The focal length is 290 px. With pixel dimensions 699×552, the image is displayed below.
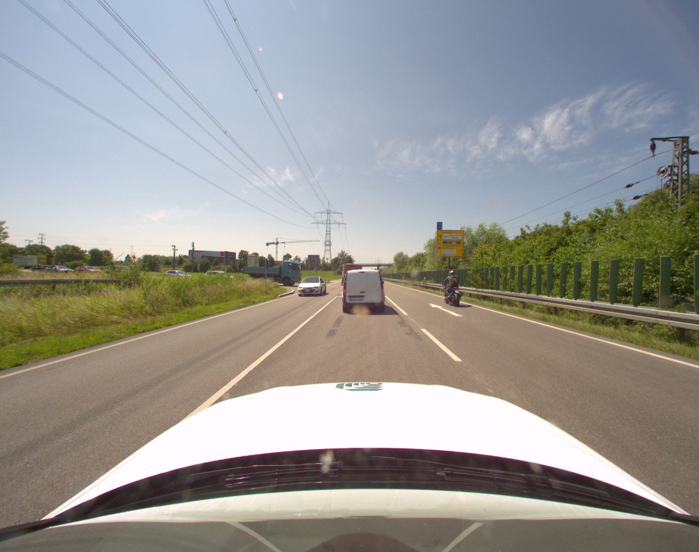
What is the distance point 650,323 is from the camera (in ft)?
22.8

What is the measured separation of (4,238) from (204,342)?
7355 cm

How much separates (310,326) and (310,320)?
119cm

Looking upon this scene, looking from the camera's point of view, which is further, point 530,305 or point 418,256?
point 418,256

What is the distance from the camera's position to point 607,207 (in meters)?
11.6

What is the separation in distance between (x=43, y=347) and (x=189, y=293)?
9.05m

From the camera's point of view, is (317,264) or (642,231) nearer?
(642,231)

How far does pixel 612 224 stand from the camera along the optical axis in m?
9.99

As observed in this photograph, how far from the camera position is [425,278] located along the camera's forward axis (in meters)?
30.1

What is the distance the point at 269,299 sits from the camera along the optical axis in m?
18.8

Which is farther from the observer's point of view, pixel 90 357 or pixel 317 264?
pixel 317 264

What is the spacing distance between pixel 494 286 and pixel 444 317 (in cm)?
649

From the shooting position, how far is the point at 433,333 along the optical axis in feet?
24.3

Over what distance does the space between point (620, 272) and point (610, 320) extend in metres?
1.99

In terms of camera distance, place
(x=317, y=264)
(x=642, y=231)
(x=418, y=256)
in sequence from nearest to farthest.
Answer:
(x=642, y=231) → (x=418, y=256) → (x=317, y=264)

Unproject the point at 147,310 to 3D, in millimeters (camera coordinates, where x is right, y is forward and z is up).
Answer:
(-7894, 11424, -1325)

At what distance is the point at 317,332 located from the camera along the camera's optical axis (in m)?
7.81

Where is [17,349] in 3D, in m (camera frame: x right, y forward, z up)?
(-6.50, 5.76, -1.41)

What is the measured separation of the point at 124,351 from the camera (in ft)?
19.8

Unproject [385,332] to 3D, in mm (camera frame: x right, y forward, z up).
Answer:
(954, 7591, -1468)

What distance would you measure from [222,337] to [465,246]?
25.9m

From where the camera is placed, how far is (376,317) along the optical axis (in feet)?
34.2

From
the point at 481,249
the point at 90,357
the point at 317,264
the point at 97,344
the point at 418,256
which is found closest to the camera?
the point at 90,357
